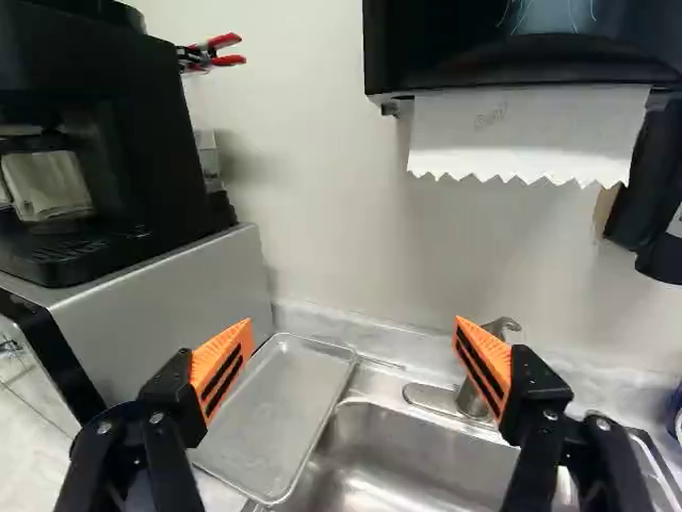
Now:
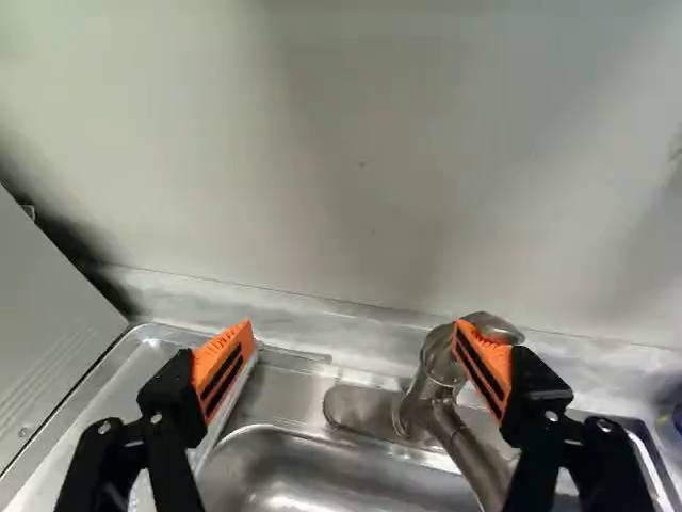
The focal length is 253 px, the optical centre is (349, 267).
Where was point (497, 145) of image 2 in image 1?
[504, 237]
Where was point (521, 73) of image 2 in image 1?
[511, 210]
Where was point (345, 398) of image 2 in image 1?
[418, 389]
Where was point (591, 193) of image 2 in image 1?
[557, 260]
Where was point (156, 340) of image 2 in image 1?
[286, 345]
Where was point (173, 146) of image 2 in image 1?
[346, 231]
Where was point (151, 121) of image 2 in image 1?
[340, 219]
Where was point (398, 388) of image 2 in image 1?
[455, 388]
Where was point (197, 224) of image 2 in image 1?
[340, 269]
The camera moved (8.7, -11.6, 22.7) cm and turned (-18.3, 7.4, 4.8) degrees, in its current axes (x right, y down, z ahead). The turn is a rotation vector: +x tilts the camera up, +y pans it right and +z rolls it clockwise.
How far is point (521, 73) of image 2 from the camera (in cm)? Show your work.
In image 1: (511, 210)
Lens distortion: small
Corrected for the turn = (511, 210) rotated by (18.3, -7.4, -4.8) degrees = (478, 110)
Disparity in x = 478 - 521 = -43 px
Pixels from centre = 478 - 349 = 129 px
Depth = (focal length * move right - pixels from centre * move ahead) / disparity = (253 * 8.7 - 129 * 22.7) / (-43) = (2201.1 - 2928.3) / (-43) = -727.2 / (-43) = 16.9 cm
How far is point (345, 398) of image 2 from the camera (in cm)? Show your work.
In image 1: (418, 389)
Lens distortion: small
Corrected for the turn = (418, 389) rotated by (18.3, -7.4, -4.8) degrees = (385, 294)
Disparity in y = 294 - 398 = -104 px
Pixels from centre = 294 - 267 = 27 px
Depth = (focal length * move down - pixels from centre * move ahead) / disparity = (253 * (-11.6) - 27 * 22.7) / (-104) = (-2934.8 - 612.9) / (-104) = -3547.7 / (-104) = 34.1 cm
